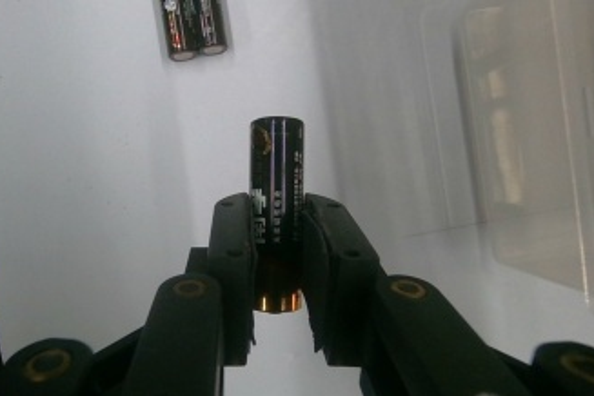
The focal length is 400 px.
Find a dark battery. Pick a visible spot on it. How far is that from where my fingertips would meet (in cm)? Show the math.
Where the fingertips would meet: at (275, 240), depth ≈ 11.2 cm
Dark battery: at (177, 33), depth ≈ 17.7 cm
Forward = object depth - fingertip depth = 17.7 - 11.2 = 6.5 cm
Right of the fingertips ≈ -3.9 cm
Down from the fingertips ≈ -8.9 cm
Distance = √(forward² + right² + down²) = √(6.5² + (-3.9)² + (-8.9)²) = 11.7 cm
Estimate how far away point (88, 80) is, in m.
0.190
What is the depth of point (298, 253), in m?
0.103
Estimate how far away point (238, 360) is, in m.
0.080
